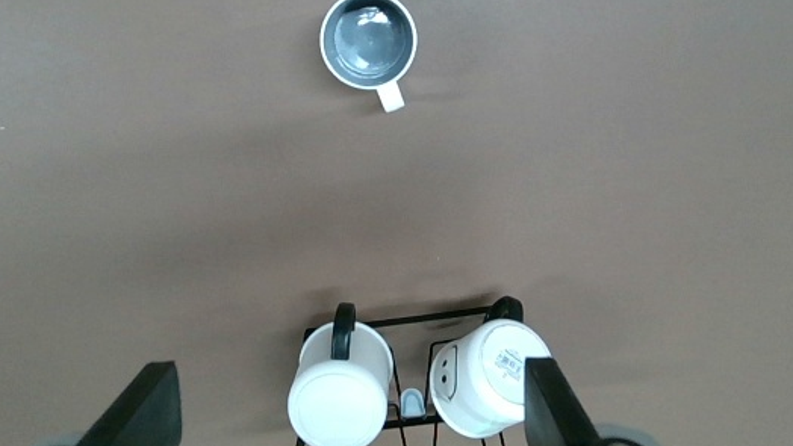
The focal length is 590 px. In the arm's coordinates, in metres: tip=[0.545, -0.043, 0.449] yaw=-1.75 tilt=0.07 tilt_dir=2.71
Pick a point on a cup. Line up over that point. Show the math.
Cup: pixel (368, 34)
Spot straight below the gripper: (384, 133)
Gap right in the image ≈ -0.014 m
Gap up in the image ≈ 0.100 m
Image right, in the arm's axes = (cos(yaw), sin(yaw)) = (cos(-1.75), sin(-1.75)) = (-0.178, -0.984)
Image up, in the arm's axes = (-sin(yaw), cos(yaw)) = (0.984, -0.178)
Move = gap right · image right + gap up · image up = -0.014 · (-0.178, -0.984) + 0.100 · (0.984, -0.178) = (0.101, -0.004) m
Target = tip + move = (0.545, -0.043) + (0.101, -0.004) = (0.646, -0.047) m
Distance to move = √(0.101² + (-0.004)²) = 0.101 m
Already lined up (within 0.02 m)? 0.101 ≥ 0.02, so no
